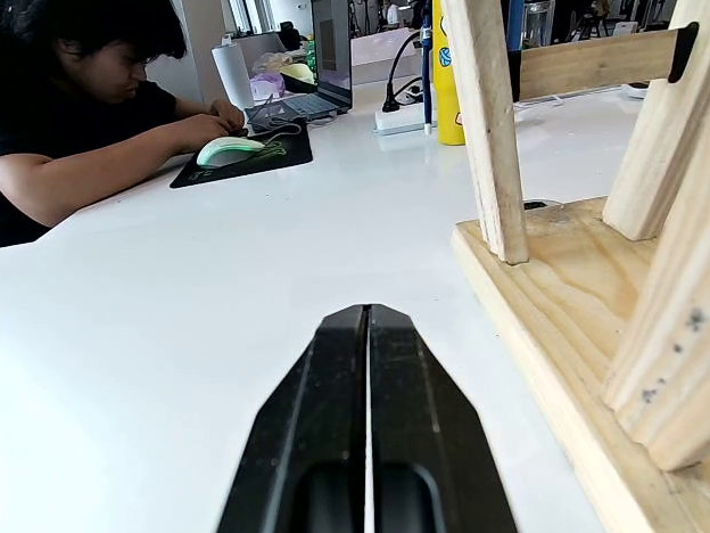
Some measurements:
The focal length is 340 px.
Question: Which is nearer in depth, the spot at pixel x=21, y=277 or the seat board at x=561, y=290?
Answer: the seat board at x=561, y=290

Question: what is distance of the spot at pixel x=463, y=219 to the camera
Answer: approx. 34.2 cm

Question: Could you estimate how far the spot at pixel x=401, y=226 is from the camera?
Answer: approx. 35.0 cm

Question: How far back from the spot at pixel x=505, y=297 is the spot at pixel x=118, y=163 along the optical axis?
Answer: approx. 39.8 cm

